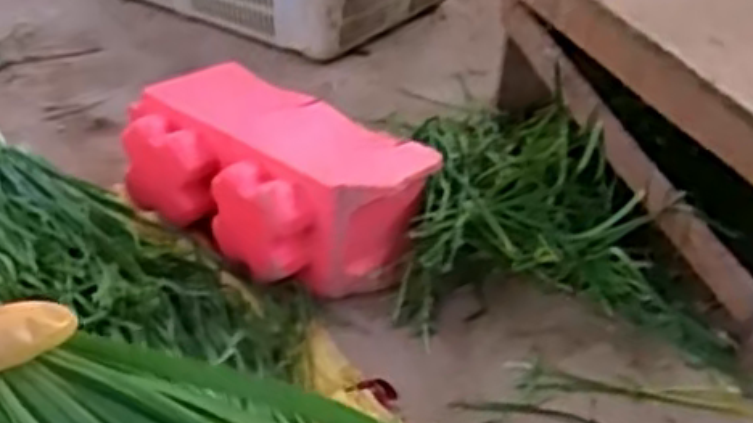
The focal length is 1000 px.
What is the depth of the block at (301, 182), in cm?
118.2
